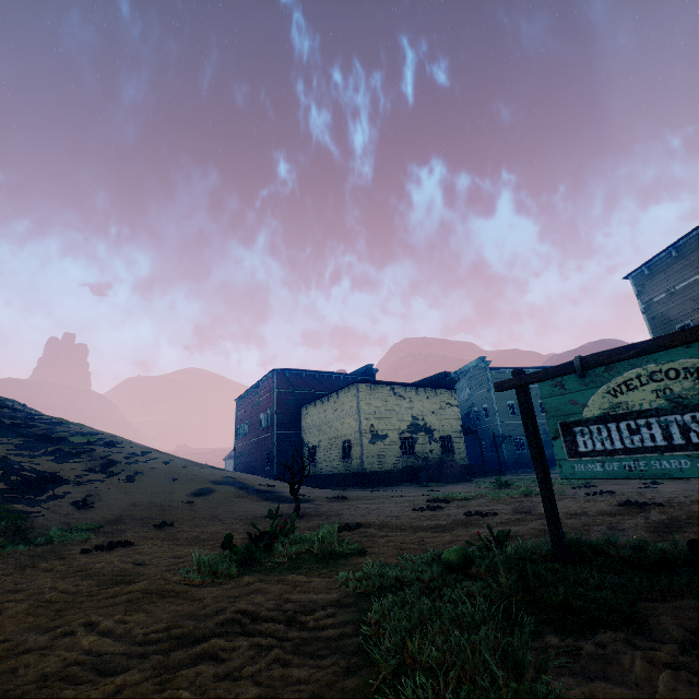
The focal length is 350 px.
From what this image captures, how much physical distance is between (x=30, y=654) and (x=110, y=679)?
3.27 ft

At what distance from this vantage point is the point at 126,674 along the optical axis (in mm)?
2270

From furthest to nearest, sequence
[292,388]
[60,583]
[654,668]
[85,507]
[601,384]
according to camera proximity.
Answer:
[292,388]
[85,507]
[60,583]
[601,384]
[654,668]

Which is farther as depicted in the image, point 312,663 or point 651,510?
point 651,510

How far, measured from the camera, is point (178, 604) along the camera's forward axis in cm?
359

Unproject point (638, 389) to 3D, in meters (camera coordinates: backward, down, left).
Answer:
(-3.46, 0.39, -2.86)

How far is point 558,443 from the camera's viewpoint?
405 cm

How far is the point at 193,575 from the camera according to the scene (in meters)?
4.39

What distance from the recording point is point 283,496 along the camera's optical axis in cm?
1456

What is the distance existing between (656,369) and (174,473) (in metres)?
18.0

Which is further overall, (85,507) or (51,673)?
(85,507)

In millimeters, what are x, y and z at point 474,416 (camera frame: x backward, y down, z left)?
(-43438, 8348, -15542)

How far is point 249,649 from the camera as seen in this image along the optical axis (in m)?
2.51

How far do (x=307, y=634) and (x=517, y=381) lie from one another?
3.61 m

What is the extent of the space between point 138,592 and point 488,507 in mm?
8172

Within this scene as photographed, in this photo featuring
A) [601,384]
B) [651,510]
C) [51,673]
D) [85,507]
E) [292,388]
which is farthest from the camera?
[292,388]

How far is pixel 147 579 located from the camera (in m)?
4.61

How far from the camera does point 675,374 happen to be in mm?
3229

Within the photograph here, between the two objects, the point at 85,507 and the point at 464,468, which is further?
the point at 464,468

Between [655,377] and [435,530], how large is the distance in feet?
15.3

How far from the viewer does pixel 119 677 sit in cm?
224

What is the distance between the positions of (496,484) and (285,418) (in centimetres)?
2221

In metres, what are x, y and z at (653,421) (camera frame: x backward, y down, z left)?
(-3.33, 0.68, -2.90)
